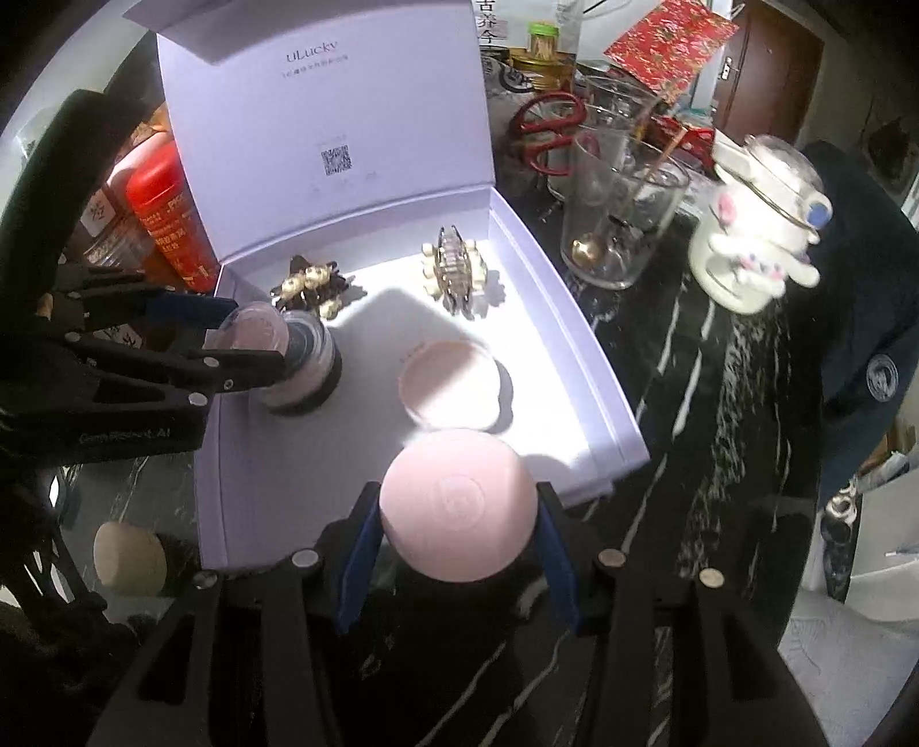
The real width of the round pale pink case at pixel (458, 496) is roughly 0.049 metres.
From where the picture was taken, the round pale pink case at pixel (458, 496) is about 0.105 metres away.
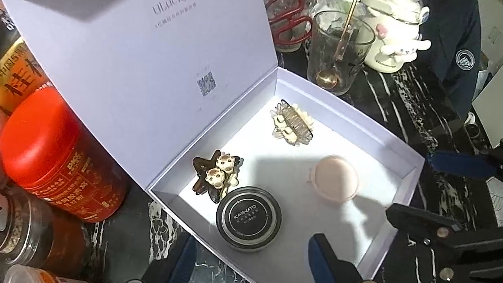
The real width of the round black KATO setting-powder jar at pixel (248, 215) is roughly 0.064 metres.
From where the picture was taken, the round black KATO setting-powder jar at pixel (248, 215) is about 0.250 metres away.
